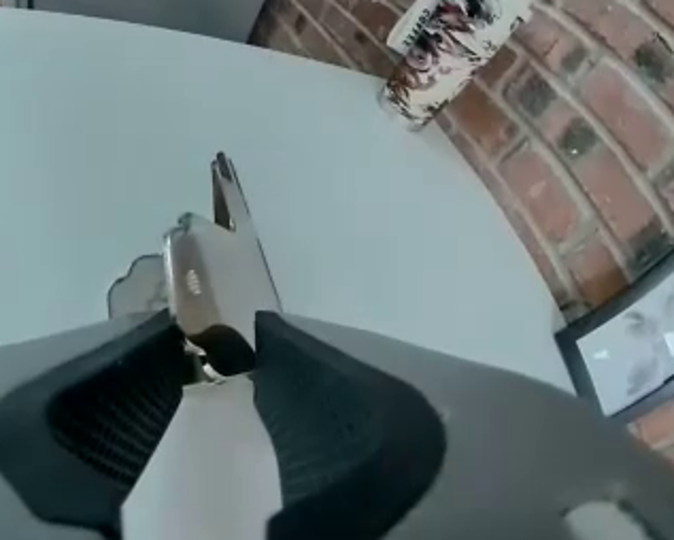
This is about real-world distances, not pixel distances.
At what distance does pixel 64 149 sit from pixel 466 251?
30.7 centimetres

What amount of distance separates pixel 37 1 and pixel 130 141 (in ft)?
1.776

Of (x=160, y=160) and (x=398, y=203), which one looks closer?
(x=160, y=160)

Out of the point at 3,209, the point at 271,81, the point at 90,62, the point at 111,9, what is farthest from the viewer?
the point at 111,9

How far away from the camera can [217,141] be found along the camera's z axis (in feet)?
0.605

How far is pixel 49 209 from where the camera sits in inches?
4.22

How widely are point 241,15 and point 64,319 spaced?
68.8 cm

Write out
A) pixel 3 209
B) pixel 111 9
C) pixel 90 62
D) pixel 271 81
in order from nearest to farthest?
pixel 3 209
pixel 90 62
pixel 271 81
pixel 111 9

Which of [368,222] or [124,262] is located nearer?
[124,262]

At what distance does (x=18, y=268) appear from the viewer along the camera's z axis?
0.304ft

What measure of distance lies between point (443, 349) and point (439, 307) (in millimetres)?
29

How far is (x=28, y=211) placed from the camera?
0.329ft

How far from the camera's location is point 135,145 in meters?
0.146

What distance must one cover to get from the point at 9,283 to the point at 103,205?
0.058m

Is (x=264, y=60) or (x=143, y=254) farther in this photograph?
(x=264, y=60)

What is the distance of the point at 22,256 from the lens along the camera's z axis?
0.311ft

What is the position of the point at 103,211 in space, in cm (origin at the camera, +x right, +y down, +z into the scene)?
(-10.9, -2.2, 12.4)

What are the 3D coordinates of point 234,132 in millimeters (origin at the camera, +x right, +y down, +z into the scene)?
(-66, -91, 196)

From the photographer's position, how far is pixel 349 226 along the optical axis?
0.221m

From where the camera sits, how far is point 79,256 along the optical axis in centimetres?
11.2

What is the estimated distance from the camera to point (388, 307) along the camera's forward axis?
20.9cm

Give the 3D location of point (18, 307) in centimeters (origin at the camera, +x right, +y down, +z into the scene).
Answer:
(-11.8, 2.6, 9.0)

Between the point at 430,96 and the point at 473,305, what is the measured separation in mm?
198
